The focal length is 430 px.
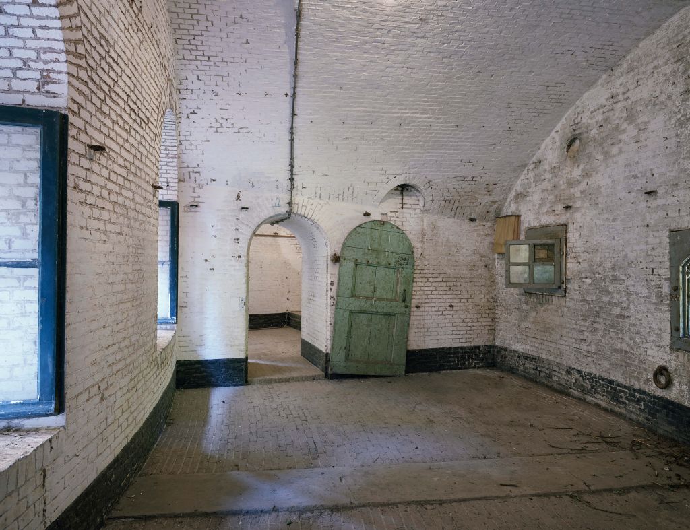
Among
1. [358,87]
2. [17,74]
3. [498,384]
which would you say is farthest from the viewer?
[498,384]

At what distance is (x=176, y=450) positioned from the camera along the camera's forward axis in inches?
175

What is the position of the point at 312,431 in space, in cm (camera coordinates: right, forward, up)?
(-38, 502, -192)

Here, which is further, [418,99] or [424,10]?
[418,99]

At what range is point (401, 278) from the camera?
7.40 meters

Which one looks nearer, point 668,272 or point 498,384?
point 668,272

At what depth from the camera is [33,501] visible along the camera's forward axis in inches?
91.2

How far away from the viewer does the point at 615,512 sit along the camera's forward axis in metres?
3.49

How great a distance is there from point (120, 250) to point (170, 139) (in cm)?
303

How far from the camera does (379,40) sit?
17.0ft

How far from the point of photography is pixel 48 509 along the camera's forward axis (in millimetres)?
2453

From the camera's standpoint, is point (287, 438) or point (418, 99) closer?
point (287, 438)

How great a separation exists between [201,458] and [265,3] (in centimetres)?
487

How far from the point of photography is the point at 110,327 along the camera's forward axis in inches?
131

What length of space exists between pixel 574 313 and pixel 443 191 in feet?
9.14

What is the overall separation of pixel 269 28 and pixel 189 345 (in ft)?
14.8

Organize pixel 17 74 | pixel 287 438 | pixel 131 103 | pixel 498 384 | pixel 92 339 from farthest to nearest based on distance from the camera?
1. pixel 498 384
2. pixel 287 438
3. pixel 131 103
4. pixel 92 339
5. pixel 17 74

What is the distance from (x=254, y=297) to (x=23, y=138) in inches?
359

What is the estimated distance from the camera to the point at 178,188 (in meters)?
6.46

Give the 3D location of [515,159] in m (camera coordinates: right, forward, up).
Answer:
(2.79, 7.09, 1.73)

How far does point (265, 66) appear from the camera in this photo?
537 centimetres

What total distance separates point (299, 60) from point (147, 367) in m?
3.92

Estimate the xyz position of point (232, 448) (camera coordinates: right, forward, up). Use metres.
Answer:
(-1.18, 4.54, -1.92)
